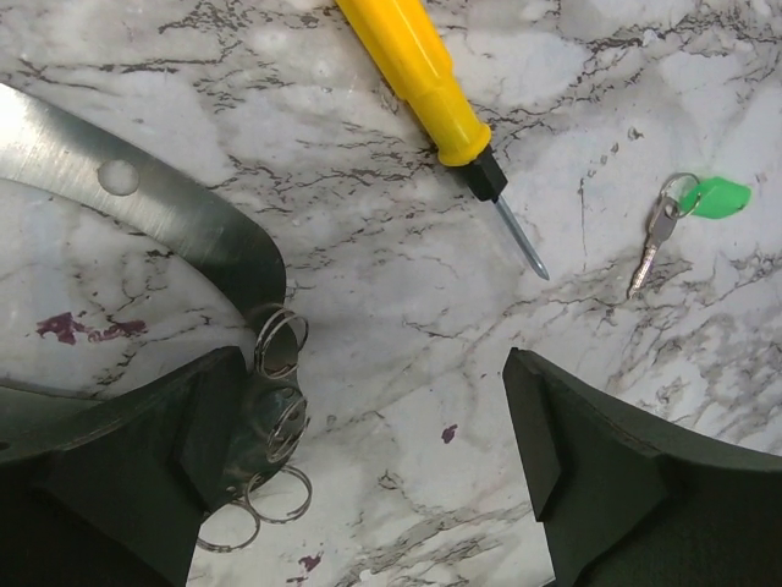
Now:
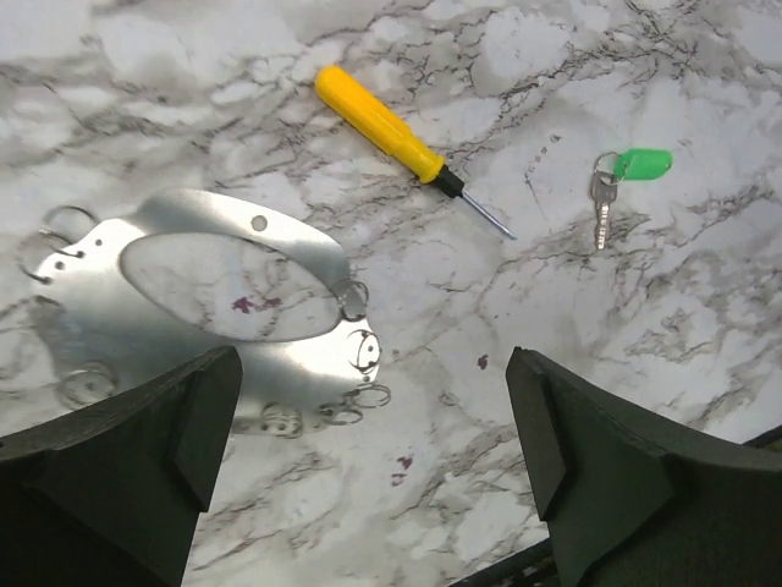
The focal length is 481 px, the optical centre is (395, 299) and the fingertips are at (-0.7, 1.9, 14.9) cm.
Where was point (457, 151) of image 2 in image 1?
[504, 119]
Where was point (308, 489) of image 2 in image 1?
out of view
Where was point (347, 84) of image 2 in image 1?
out of view
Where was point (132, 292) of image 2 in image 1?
out of view
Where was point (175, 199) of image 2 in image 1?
out of view
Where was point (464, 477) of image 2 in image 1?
[385, 573]
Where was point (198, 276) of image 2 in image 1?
out of view
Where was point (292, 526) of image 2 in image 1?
out of view
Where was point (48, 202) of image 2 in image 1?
out of view
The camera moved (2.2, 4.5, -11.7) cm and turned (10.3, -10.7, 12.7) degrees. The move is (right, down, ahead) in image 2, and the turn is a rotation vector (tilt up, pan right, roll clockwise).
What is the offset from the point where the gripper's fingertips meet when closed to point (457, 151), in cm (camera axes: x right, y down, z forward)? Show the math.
Match in image 1: (504, 119)
Lens distortion: small
With the camera's turn undone = (504, 119) rotated by (-10.3, 10.7, -12.7) degrees = (560, 176)
Parallax in x = 560 - 457 = 103 px
Pixels from centre = 560 - 395 = 165 px
Depth = (focal length * move right - pixels from centre * move ahead) / parallax = (481 * 2.2 - 165 * (-11.7)) / 103 = (1058.2 - (-1930.5)) / 103 = 2988.7 / 103 = 29.0 cm
Right of the camera = (x - centre x) * depth / focal length = (457 - 395) * 29.0 / 481 = 3.7 cm
Down from the camera = (y - centre y) * depth / focal length = (151 - 299) * 29.0 / 481 = -8.9 cm
Offset = (right, down, depth) - fingertips = (3.7, -8.9, 29.0) - (-0.7, 1.9, 14.9) = (4.4, -10.8, 14.1) cm
If I closed now, would that point be between the fingertips? no
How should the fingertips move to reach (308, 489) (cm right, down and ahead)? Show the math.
Match in image 1: out of view, so can't triangulate
Estimated depth: about 27.3 cm
Right of the camera = (x - centre x) * depth / focal length = (308 - 395) * 27.3 / 481 = -4.9 cm
Down from the camera = (y - centre y) * depth / focal length = (489 - 299) * 27.3 / 481 = 10.8 cm
Offset = (right, down, depth) - fingertips = (-4.9, 10.8, 27.3) - (-0.7, 1.9, 14.9) = (-4.2, 8.9, 12.4) cm
If I closed now, would that point be between the fingertips? no
